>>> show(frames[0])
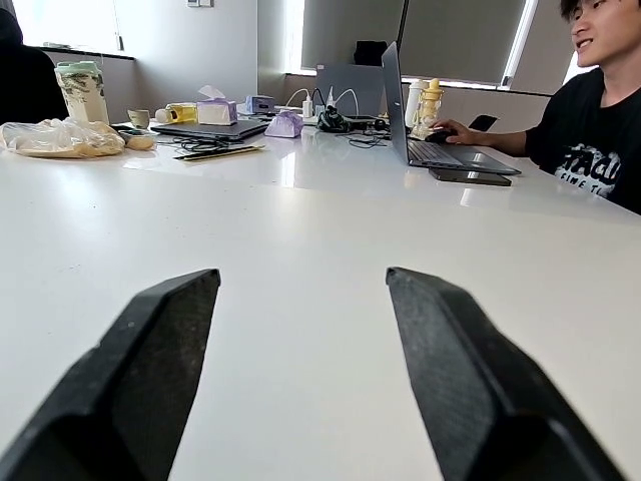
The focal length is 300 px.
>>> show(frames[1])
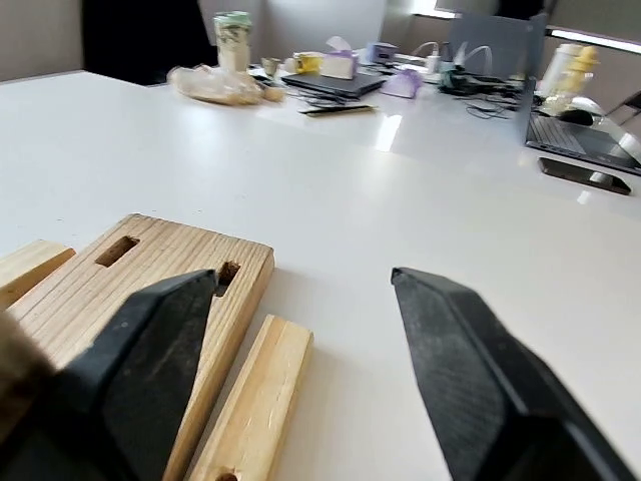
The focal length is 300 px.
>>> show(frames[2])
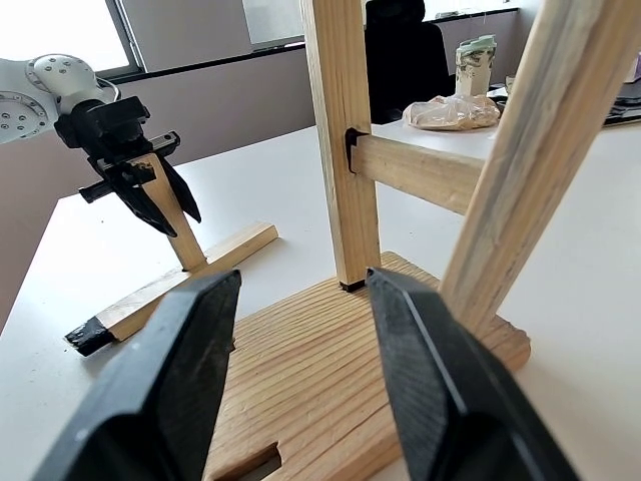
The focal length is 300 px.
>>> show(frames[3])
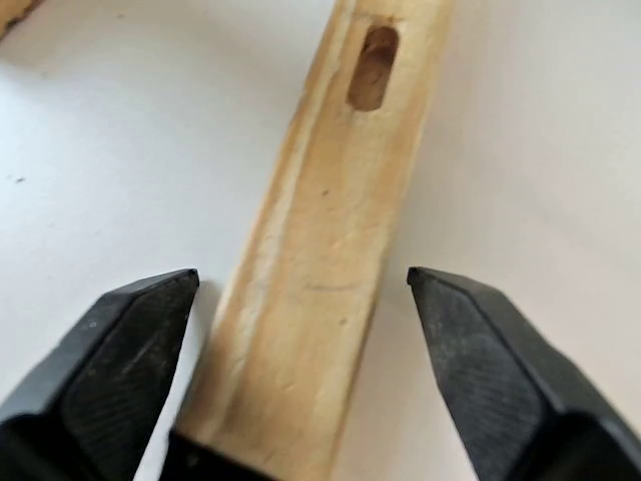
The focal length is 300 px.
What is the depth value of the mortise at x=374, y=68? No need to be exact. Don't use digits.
Ninety-seven millimetres.
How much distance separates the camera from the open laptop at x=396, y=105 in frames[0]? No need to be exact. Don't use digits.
Seven hundred ten millimetres.
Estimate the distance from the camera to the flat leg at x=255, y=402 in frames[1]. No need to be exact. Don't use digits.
One hundred forty-seven millimetres.
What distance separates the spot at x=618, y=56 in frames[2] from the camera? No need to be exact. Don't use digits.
Eighty-four millimetres.
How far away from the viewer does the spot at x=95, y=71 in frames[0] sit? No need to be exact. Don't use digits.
Six hundred twenty-four millimetres.
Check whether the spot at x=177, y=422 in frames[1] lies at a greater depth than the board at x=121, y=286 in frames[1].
No.
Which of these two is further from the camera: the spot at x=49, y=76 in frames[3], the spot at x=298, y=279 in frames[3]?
The spot at x=49, y=76 in frames[3].
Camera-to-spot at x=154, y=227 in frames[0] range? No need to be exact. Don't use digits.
Three hundred eighteen millimetres.
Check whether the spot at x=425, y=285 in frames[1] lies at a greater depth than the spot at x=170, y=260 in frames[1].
No.
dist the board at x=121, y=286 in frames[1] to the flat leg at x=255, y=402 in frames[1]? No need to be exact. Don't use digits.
One hundred nine millimetres.
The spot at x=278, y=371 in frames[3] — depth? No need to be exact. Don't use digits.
Seventy-seven millimetres.
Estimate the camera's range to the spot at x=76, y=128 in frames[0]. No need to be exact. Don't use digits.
Five hundred forty-three millimetres.
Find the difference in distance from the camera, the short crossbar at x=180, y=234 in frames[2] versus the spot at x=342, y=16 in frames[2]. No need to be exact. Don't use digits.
One hundred thirty-three millimetres.
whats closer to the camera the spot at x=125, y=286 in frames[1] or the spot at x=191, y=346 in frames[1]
The spot at x=191, y=346 in frames[1].
